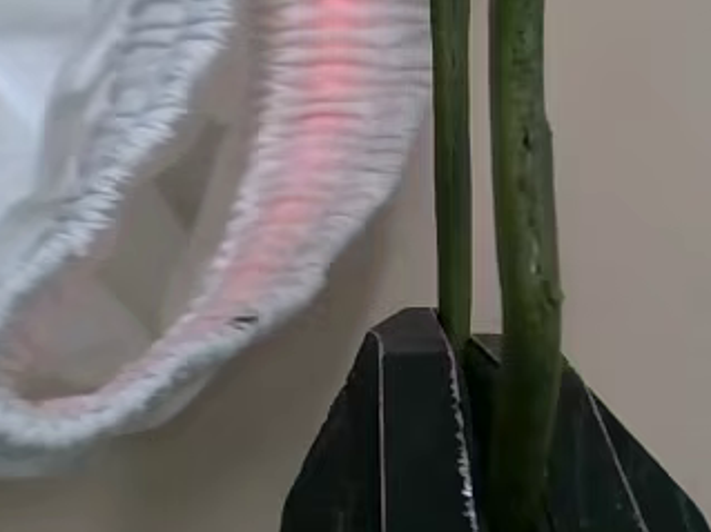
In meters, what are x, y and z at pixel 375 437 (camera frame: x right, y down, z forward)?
(0.002, 0.013, 0.068)

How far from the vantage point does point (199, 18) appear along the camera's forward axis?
4.81 inches

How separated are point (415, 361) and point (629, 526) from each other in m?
0.023

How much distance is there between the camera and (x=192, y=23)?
12.2cm

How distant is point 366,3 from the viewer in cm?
12.8

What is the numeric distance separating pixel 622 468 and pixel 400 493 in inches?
0.67

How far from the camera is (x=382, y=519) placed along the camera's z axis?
6.1cm

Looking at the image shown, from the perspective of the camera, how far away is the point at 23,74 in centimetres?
16.3

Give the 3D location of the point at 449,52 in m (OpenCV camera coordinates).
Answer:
(0.011, -0.024, 0.100)

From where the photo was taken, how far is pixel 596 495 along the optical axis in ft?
0.207

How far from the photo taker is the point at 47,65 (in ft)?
0.540

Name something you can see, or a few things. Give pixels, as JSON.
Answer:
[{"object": "pink-tinged waistband", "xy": [248, 101]}]

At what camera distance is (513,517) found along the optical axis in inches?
2.50
